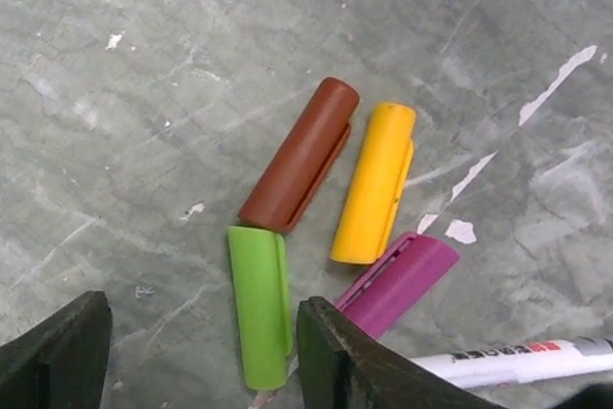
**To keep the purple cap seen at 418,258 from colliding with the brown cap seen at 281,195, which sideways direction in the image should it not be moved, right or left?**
left

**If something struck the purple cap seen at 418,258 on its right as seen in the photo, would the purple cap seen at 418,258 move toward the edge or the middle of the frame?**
the middle

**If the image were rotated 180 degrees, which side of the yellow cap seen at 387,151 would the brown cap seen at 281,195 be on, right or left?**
right

